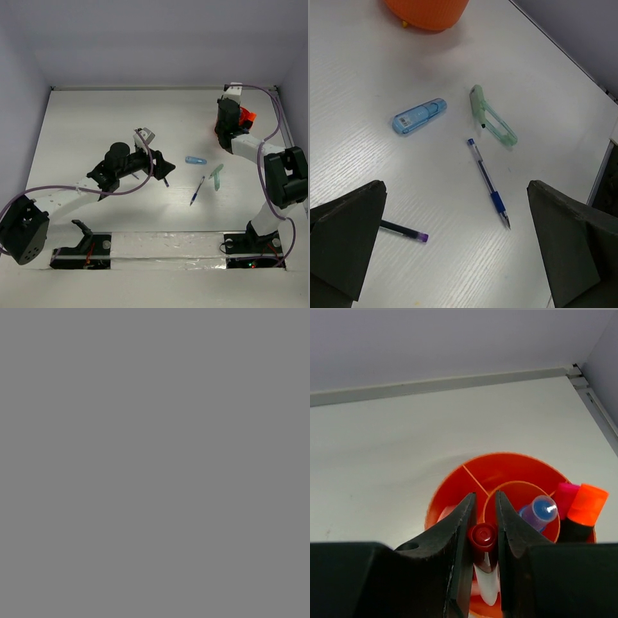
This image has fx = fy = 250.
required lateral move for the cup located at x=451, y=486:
left
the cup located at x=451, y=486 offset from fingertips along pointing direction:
53 mm
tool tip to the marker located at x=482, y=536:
53 mm
